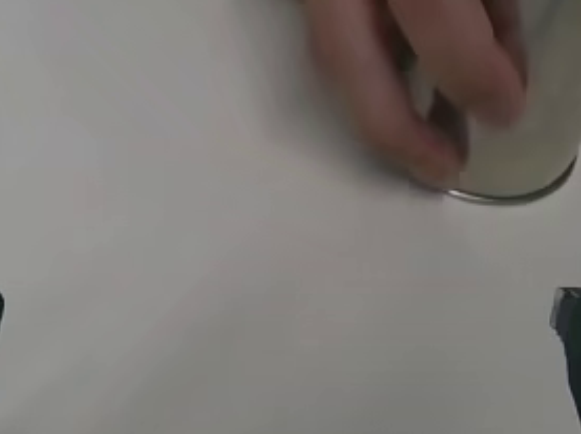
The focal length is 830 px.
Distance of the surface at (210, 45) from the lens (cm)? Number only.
26.8
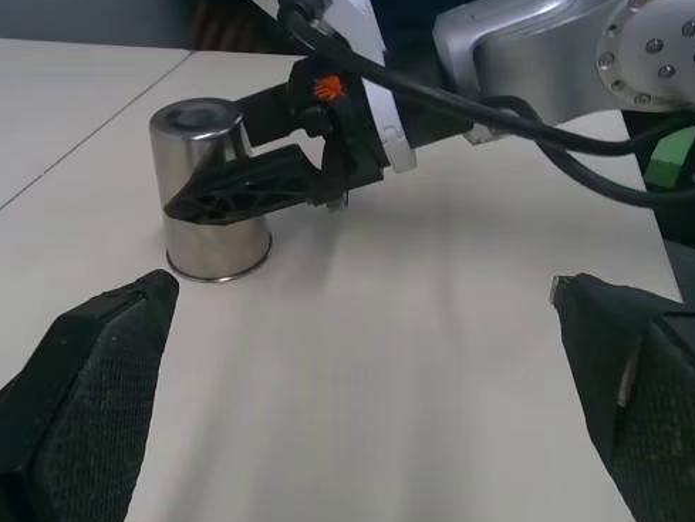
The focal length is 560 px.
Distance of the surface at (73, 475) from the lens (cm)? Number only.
6.3
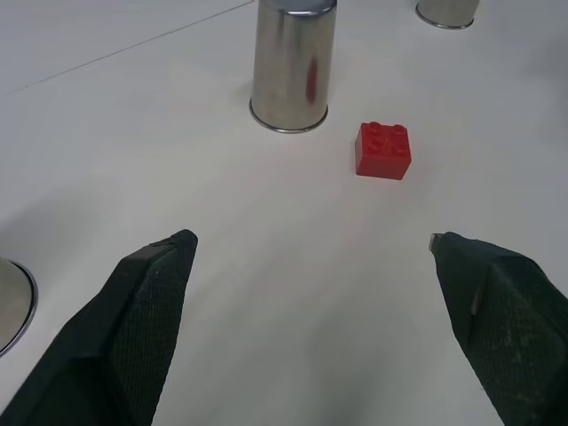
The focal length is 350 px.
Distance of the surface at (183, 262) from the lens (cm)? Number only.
9.1
